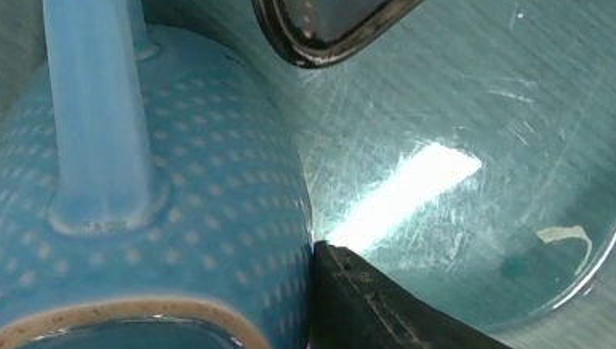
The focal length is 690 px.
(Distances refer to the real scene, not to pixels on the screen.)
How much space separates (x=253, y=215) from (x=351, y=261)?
2.6cm

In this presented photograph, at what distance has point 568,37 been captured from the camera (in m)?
0.217

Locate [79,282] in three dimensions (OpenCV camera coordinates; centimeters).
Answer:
(-3.3, 1.6, 9.6)

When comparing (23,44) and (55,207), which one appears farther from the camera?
(23,44)

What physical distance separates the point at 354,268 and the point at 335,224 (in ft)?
0.325

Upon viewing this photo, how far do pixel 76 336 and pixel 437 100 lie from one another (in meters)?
0.147

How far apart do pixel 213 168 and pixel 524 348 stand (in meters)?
0.177

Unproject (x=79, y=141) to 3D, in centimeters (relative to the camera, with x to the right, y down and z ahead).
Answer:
(-3.5, -0.5, 10.0)

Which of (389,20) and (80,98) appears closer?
(80,98)

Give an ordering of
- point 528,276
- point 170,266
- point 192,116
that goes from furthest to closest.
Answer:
1. point 528,276
2. point 192,116
3. point 170,266

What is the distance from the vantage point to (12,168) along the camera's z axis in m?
0.113

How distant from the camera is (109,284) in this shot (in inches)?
3.78

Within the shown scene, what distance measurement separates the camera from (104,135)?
101 mm

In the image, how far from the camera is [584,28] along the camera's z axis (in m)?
0.217

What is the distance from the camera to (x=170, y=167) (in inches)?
4.29

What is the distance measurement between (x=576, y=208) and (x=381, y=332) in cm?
15.8

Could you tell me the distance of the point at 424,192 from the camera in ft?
0.751

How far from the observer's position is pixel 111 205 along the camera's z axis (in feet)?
0.325

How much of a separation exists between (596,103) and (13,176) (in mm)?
178

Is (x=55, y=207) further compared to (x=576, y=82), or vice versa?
(x=576, y=82)

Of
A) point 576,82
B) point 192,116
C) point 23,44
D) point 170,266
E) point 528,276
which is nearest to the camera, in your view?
point 170,266

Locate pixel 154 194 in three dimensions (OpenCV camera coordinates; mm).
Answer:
(-24, 3, 103)

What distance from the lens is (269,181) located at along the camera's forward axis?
124 millimetres
